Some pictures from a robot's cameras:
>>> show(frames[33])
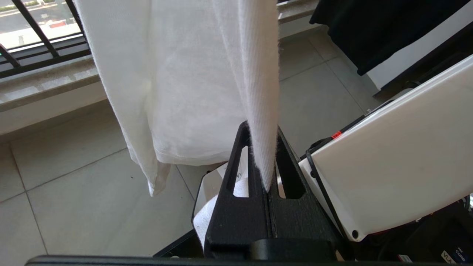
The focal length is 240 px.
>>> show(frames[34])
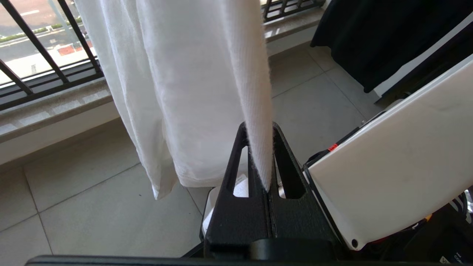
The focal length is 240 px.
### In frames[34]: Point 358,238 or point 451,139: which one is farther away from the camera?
Point 358,238

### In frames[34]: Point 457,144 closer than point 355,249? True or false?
True

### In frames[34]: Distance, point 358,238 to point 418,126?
0.196 metres

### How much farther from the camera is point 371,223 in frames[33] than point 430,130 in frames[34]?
0.094 metres

